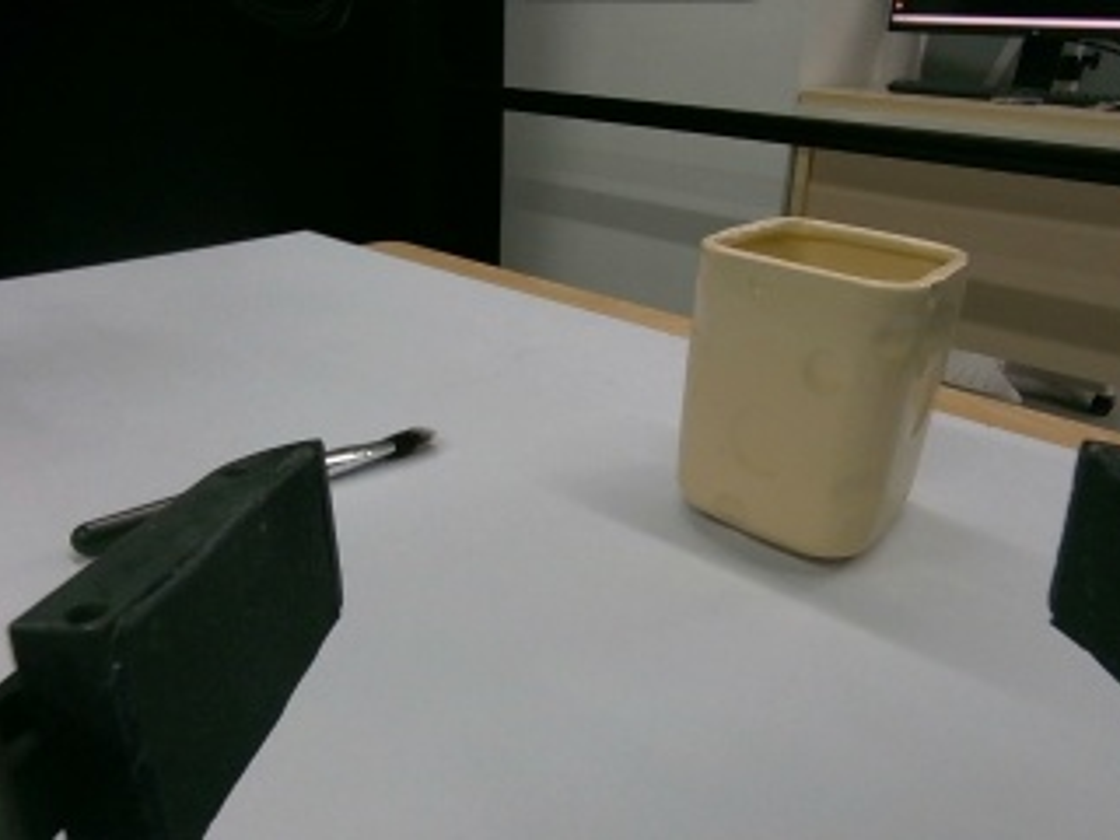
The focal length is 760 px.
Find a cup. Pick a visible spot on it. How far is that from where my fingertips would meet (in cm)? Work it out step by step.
Where the fingertips would meet: pixel (685, 463), depth ≈ 11.2 cm
Cup: pixel (824, 299), depth ≈ 23.8 cm
Forward = object depth - fingertip depth = 23.8 - 11.2 = 12.6 cm
Right of the fingertips ≈ 5.4 cm
Down from the fingertips ≈ -4.4 cm
Distance = √(forward² + right² + down²) = √(12.6² + 5.4² + (-4.4)²) = 14.4 cm
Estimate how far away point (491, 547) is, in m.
0.28
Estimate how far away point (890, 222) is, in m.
1.40
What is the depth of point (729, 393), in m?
0.27
